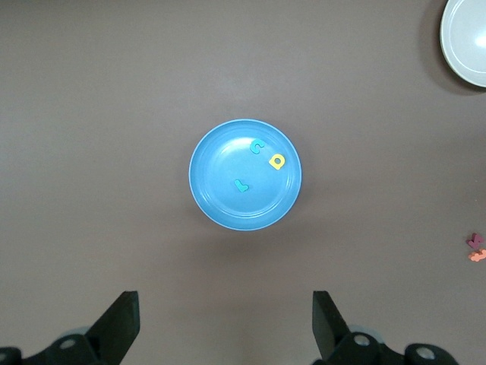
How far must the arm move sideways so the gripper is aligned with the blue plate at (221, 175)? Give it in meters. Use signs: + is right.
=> -0.034
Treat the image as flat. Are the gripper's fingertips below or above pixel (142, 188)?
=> below
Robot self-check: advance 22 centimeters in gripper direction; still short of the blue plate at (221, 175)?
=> yes
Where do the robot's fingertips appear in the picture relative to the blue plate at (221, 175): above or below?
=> below
